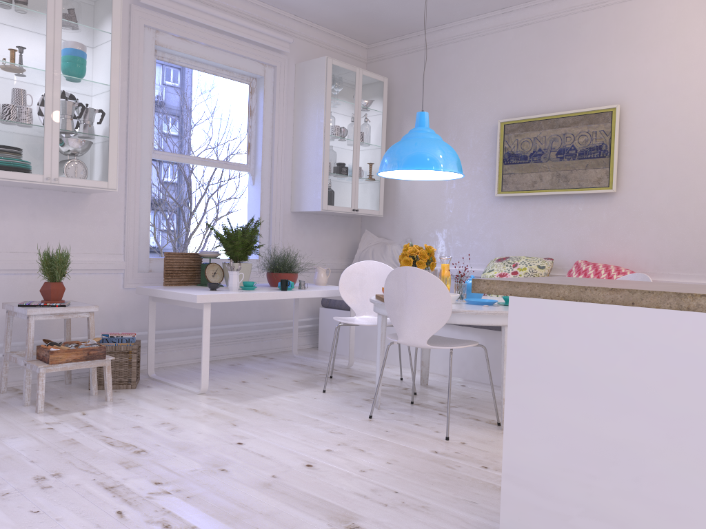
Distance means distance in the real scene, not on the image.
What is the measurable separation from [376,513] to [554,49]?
3.97m

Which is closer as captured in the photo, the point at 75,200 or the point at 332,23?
the point at 75,200

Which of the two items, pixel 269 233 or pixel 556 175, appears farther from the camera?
pixel 269 233

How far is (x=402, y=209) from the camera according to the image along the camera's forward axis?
5.80 m

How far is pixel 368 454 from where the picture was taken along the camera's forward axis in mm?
2744

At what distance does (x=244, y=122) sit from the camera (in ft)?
17.2

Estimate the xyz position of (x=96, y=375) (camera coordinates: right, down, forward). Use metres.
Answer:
(-1.52, 0.66, 3.63)

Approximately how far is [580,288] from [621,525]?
0.63 metres

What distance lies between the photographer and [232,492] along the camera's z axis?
2.27 meters

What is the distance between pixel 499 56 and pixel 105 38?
3077 millimetres

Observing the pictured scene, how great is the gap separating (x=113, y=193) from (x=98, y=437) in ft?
6.49

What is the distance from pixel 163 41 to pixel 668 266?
3960 millimetres

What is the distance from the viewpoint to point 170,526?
6.52 ft

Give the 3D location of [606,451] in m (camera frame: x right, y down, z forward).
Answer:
(0.68, 0.50, 1.64)

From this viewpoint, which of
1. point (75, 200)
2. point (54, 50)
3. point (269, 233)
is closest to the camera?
point (54, 50)

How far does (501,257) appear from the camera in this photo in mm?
4878

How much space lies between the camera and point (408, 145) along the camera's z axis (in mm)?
3756

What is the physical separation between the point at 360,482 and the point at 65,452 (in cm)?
129

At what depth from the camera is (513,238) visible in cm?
502

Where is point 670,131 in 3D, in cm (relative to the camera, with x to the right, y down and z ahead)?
(219, -92, 421)

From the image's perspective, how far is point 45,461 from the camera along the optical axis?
2531mm

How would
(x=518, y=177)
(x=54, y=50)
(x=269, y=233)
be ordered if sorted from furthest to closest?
(x=269, y=233) → (x=518, y=177) → (x=54, y=50)

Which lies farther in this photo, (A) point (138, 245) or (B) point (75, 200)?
(A) point (138, 245)
